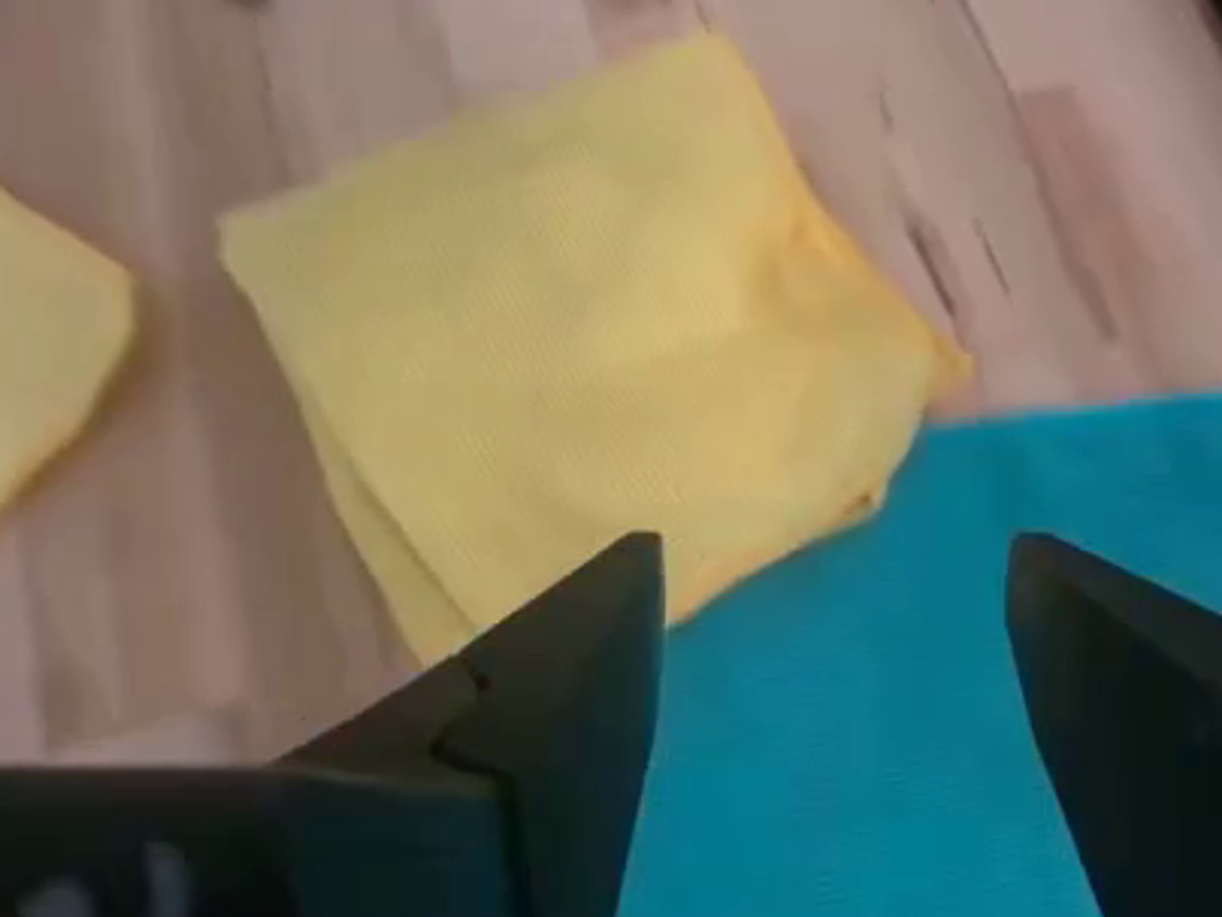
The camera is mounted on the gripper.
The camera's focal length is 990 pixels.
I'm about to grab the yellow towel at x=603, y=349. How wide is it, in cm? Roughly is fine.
~16 centimetres
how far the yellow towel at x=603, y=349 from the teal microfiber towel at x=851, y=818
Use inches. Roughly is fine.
~6 inches
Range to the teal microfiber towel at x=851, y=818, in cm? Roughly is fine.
~25 centimetres
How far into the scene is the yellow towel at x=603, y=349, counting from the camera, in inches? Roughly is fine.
~11 inches
